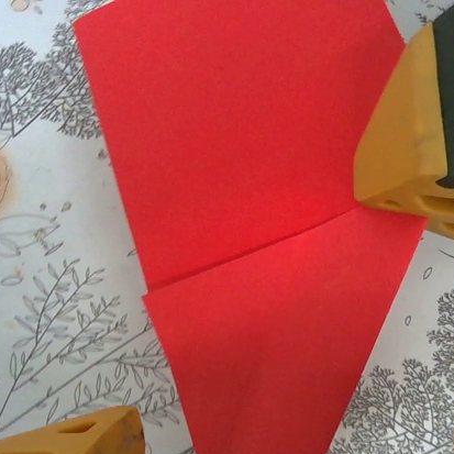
**Which horizontal and vertical shift centers the end effector on the red paper at <270, 330>? Answer in centimetres. Tell me briefly.**
Adjust 0.8 cm to the left and 0.3 cm up.

**How much more forward travel do the fingers need to be level with the red paper at <270, 330>? Answer in centimetres. Tell me briefly.**
It's 3.2 cm.

